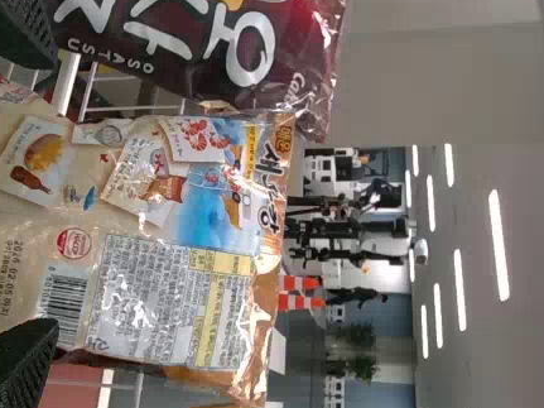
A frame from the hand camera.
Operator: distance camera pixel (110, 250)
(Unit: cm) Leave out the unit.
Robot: 23
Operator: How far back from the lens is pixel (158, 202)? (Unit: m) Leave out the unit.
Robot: 0.24
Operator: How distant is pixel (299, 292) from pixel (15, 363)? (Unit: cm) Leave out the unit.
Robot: 503
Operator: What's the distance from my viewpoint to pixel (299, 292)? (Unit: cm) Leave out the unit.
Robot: 507
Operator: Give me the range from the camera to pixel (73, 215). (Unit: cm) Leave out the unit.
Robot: 23
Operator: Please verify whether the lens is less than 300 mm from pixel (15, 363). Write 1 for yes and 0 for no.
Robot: 1
